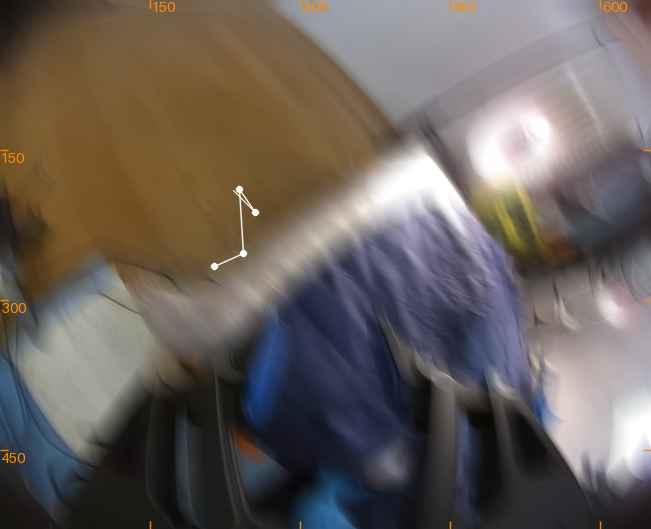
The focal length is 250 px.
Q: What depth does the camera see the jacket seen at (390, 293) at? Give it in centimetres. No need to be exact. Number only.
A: 24
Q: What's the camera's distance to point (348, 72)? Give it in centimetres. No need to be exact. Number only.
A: 144
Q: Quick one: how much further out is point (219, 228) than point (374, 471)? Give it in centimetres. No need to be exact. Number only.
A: 34
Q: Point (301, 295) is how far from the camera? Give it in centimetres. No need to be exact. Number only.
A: 19
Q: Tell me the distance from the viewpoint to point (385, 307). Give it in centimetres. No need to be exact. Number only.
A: 23
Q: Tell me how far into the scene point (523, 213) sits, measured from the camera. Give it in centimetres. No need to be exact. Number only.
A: 91
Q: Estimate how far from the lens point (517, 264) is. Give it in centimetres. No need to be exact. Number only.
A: 106
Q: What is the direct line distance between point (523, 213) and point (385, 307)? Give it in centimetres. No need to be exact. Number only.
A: 114
